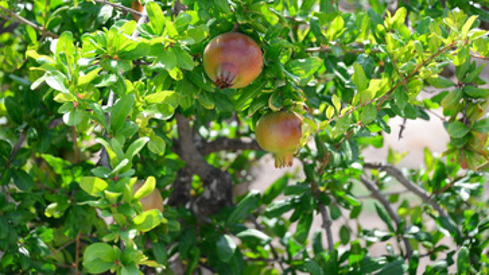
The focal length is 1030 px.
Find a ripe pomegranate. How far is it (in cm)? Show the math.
Position in the image: (232, 59)
Edge pixels: (204, 59), (263, 61)
Size in pixels = sqrt((263 - 204)**2 + (61 - 59)**2) = 59 px
Actual size ~ 7.6 cm
Depth = focal length * actual size / size in pixels = 1030 * 7.6 / 59 = 132.7 cm
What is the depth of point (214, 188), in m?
1.982
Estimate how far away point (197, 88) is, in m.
1.391
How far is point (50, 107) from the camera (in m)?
1.655
